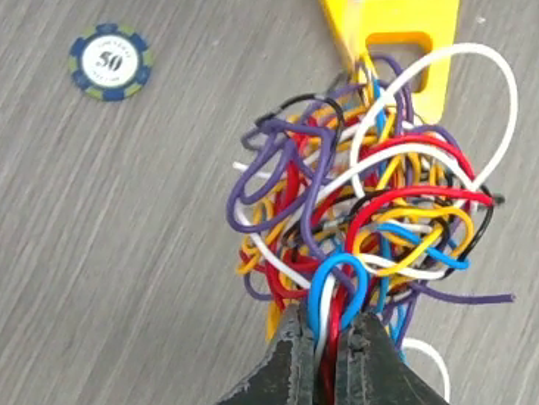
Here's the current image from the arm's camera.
In this image, the depth of the blue-rimmed chip seen at column 111, row 53 is roughly 12.6 inches.
The physical width of the blue-rimmed chip seen at column 111, row 53 comes out to 1.6 inches.
